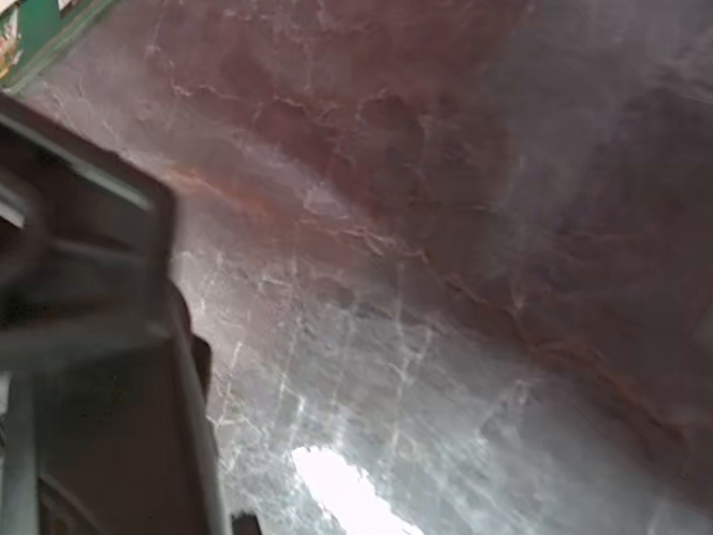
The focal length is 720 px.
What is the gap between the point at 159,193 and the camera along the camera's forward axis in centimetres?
7.3

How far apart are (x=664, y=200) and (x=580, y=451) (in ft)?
0.171

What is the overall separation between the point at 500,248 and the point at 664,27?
56mm

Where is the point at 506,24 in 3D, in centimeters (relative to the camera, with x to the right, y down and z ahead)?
(3.5, -5.8, 19.8)

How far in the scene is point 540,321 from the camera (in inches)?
7.38

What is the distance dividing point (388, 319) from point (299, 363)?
3.0 cm

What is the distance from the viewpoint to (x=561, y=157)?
0.189m

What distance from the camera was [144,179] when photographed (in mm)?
72

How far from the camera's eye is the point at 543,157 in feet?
0.626

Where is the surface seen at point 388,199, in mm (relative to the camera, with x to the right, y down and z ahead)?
(6, -18, 209)

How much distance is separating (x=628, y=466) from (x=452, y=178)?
69 millimetres

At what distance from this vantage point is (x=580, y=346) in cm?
18.3

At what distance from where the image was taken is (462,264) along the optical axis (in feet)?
0.646

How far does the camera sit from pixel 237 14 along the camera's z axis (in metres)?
0.244

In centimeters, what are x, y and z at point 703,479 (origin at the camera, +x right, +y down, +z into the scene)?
(6.0, 3.6, 17.0)

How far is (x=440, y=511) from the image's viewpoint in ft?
0.634

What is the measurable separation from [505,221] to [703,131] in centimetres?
4.1

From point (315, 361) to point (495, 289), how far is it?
0.171ft
